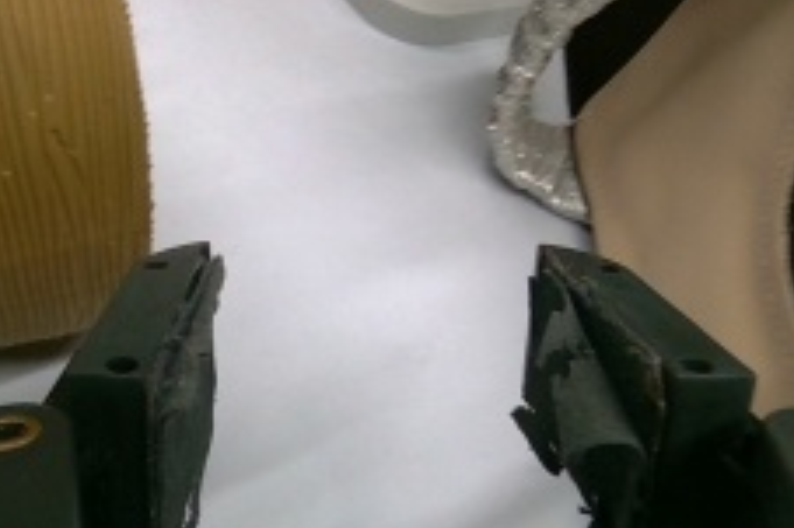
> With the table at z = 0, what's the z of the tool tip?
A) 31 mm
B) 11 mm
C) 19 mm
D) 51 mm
D) 51 mm
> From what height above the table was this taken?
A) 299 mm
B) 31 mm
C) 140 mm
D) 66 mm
C) 140 mm
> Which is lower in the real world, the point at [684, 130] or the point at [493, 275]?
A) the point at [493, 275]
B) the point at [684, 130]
A) the point at [493, 275]
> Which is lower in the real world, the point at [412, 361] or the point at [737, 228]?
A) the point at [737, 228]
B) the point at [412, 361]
B) the point at [412, 361]
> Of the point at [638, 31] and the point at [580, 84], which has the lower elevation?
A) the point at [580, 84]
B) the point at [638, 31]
A) the point at [580, 84]
